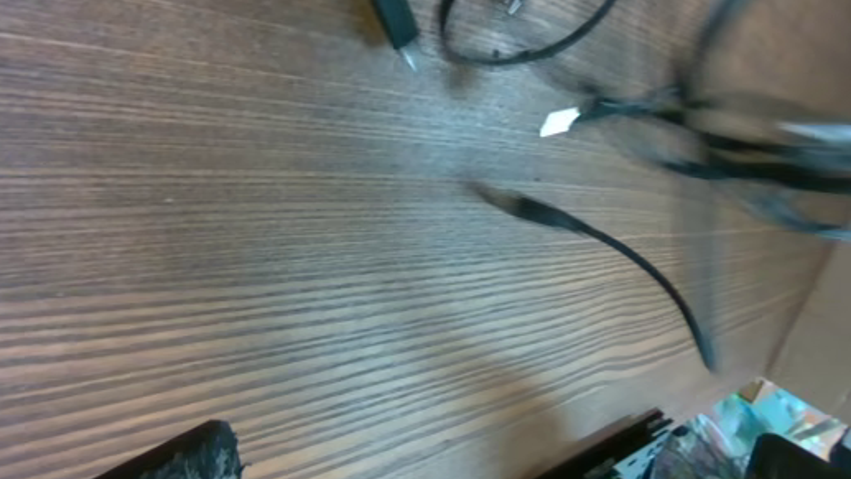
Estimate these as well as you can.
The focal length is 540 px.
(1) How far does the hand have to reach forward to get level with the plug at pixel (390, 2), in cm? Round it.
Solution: 14 cm
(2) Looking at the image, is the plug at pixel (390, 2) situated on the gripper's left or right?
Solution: left
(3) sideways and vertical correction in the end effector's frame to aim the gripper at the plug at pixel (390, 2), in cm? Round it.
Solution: left by 4 cm; up by 7 cm
